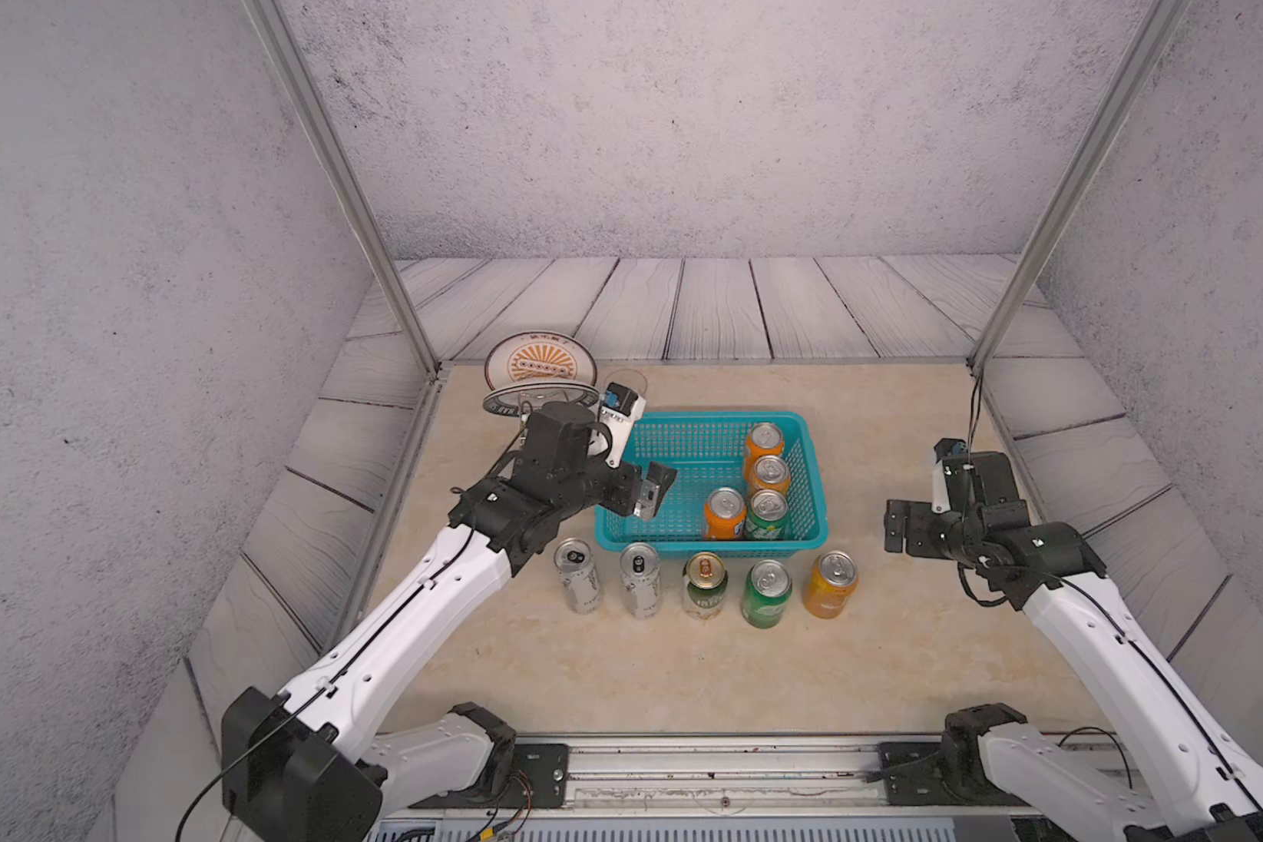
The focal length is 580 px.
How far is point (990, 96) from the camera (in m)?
0.870
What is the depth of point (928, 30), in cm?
80.6
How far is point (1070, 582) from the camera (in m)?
0.486
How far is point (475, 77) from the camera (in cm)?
85.0
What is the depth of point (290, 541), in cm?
82.3
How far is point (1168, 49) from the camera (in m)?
0.789
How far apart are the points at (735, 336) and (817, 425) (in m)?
0.252
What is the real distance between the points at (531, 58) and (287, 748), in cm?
85.6
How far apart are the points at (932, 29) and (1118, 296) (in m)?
0.484
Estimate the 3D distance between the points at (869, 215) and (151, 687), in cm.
116.1
